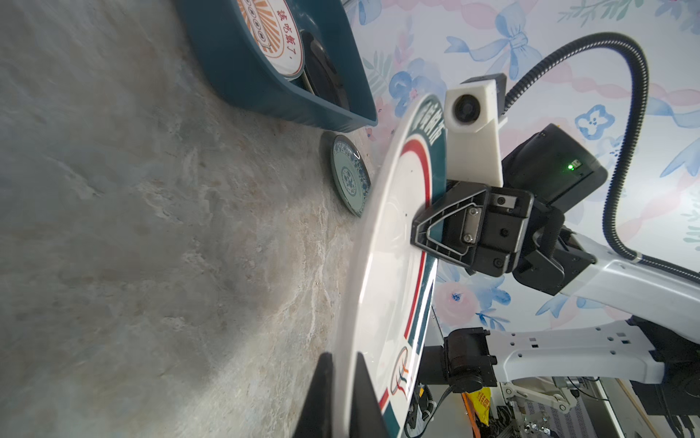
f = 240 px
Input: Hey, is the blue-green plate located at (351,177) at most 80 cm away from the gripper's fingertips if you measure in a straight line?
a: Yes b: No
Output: a: Yes
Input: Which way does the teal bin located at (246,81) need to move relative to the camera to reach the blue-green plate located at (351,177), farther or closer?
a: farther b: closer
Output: a: farther
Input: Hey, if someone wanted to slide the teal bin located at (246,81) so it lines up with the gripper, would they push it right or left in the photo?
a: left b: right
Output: b: right
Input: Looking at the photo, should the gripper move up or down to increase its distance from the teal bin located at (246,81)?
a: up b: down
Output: b: down
